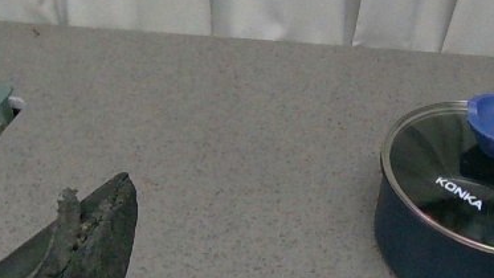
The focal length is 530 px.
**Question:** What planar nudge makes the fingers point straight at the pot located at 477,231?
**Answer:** Right 0.106 m and down 0.186 m

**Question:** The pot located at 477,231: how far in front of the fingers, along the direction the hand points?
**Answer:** About 0.181 m

